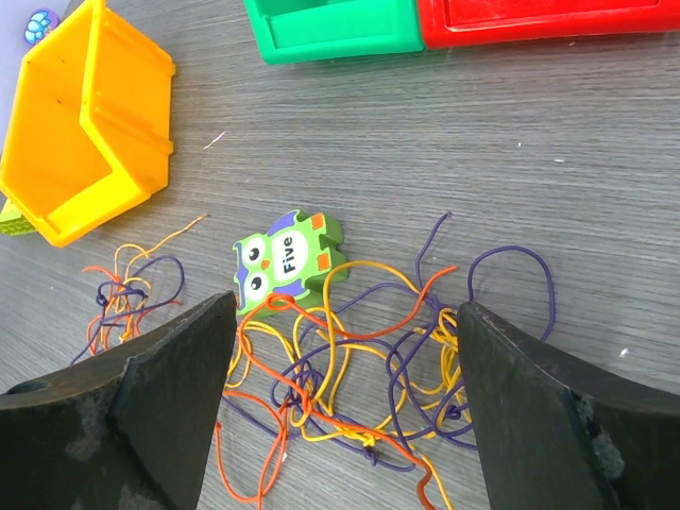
Prompt: If you want to line up with the owl block @ (289, 255), is it a left or a right move?
Response: Left

Prompt: distance gripper fingertips→the yellow bin @ (51, 162), in inches?
Response: Roughly 14.8 inches

Prompt: how far forward along the tool axis is the owl block @ (289, 255) relative to the finger tips
(Unit: inches)
Response: Roughly 3.3 inches

